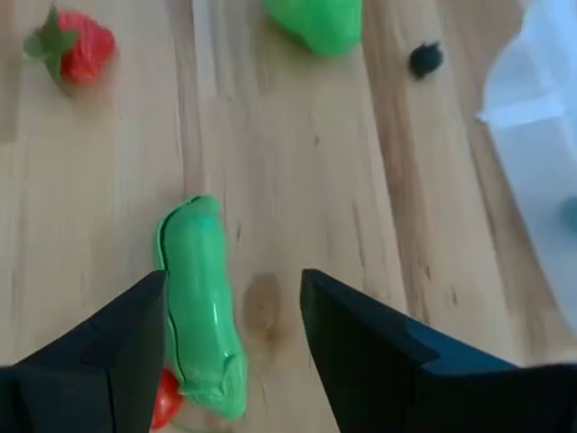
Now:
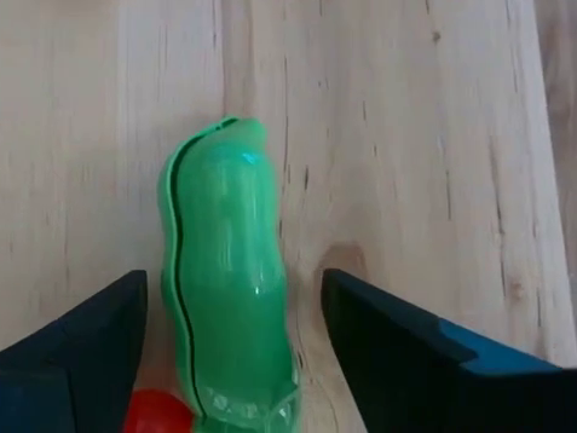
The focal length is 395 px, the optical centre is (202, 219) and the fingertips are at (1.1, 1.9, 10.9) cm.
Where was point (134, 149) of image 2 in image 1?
[126, 222]
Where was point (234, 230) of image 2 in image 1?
[200, 268]
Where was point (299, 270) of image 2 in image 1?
[235, 291]
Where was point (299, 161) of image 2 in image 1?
[233, 222]
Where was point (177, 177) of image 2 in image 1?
[164, 235]
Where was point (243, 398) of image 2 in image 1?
[209, 368]
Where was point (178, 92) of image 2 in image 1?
[155, 181]
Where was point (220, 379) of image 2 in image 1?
[196, 358]
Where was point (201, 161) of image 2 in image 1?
[179, 224]
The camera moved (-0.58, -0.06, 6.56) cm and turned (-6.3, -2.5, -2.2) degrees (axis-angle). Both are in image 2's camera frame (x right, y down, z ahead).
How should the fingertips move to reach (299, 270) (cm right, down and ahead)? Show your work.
Same point in image 1: (235, 291)
Lens distortion: small
With the camera's turn undone = (235, 291) rotated by (6.3, 2.5, 2.2) degrees = (250, 249)
Parallax in x = 250 - 299 = -49 px
Pixels from centre = 250 - 202 = 48 px
Depth = (focal length * move right - pixels from centre * move ahead) / parallax = (395 * (-0.58) - 48 * 6.56) / (-49) = (-229.1 - 314.88) / (-49) = -543.98 / (-49) = 11.1 cm
Right of the camera = (x - centre x) * depth / focal length = (299 - 202) * 11.1 / 395 = 2.7 cm
Down from the camera = (y - centre y) * depth / focal length = (270 - 219) * 11.1 / 395 = 1.4 cm
From the fingertips = (right, down, depth) - fingertips = (2.7, 1.4, 11.1) - (1.1, 1.9, 10.9) = (1.6, -0.5, 0.2) cm
Between the fingers? yes
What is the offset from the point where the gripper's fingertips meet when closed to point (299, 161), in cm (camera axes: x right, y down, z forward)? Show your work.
Same point in image 1: (233, 222)
Lens distortion: small
With the camera's turn undone = (233, 222) rotated by (6.3, 2.5, 2.2) degrees = (251, 180)
Parallax in x = 251 - 299 = -48 px
Pixels from centre = 251 - 202 = 49 px
Depth = (focal length * move right - pixels from centre * move ahead) / parallax = (395 * (-0.58) - 49 * 6.56) / (-48) = (-229.1 - 321.44) / (-48) = -550.54 / (-48) = 11.5 cm
Right of the camera = (x - centre x) * depth / focal length = (299 - 202) * 11.5 / 395 = 2.8 cm
Down from the camera = (y - centre y) * depth / focal length = (161 - 219) * 11.5 / 395 = -1.7 cm
From the fingertips = (right, down, depth) - fingertips = (2.8, -1.7, 11.5) - (1.1, 1.9, 10.9) = (1.7, -3.6, 0.6) cm
Between the fingers? no
